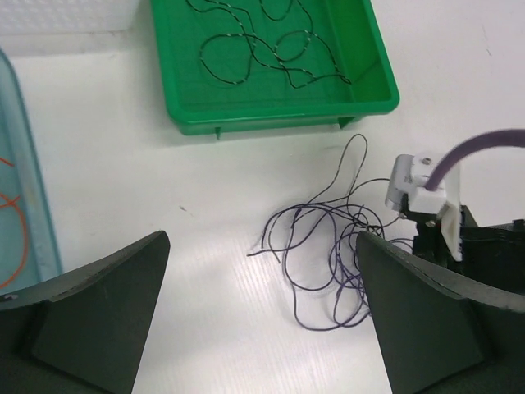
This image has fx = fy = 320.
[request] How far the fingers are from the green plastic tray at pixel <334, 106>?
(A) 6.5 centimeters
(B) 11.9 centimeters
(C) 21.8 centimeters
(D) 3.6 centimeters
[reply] (C) 21.8 centimeters
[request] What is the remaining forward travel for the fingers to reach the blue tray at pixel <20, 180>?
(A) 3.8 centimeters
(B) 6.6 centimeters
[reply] (B) 6.6 centimeters
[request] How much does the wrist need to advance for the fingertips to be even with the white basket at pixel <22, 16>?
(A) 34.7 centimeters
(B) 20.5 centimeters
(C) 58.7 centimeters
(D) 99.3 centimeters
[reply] (B) 20.5 centimeters
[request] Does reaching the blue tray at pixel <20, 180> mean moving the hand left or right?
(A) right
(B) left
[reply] (B) left
